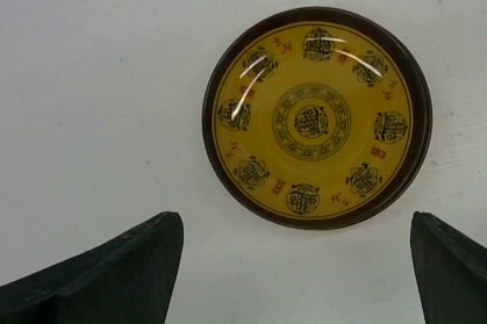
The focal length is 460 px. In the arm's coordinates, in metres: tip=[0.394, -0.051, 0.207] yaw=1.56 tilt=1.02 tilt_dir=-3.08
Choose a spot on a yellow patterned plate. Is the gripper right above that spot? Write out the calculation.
Yellow patterned plate: at (317, 114)
Where the gripper would land: (333, 227)
Error right in the picture ≈ -0.010 m
Error up in the picture ≈ 0.076 m
Picture right, in the arm's axes = (cos(yaw), sin(yaw)) = (cos(1.56), sin(1.56)) = (0.011, 1.000)
Picture up, in the arm's axes = (-sin(yaw), cos(yaw)) = (-1.000, 0.011)
Move = error right × picture right + error up × picture up = -0.010 × (0.011, 1.000) + 0.076 × (-1.000, 0.011) = (-0.076, -0.009) m
Goal = tip + move = (0.394, -0.051) + (-0.076, -0.009) = (0.318, -0.060) m
Distance to move = √((-0.076)² + (-0.009)²) = 0.077 m
Lined up (within 0.02 m)? 0.077 ≥ 0.02, so no
